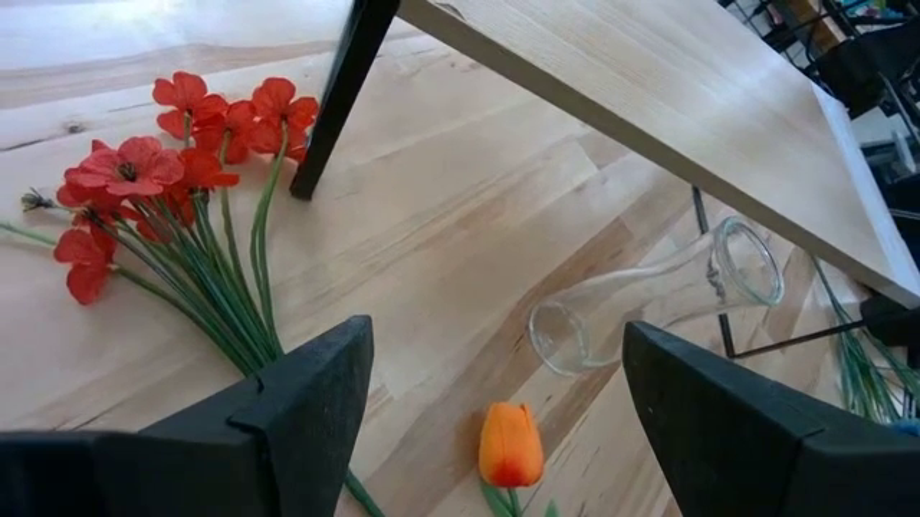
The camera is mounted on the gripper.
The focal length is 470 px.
To fit around the orange flower @ (509, 440), the fingers should spread 3 centimeters.
Straight-line distance, the vase @ (720, 277) to the orange flower @ (509, 440): 14 centimeters.
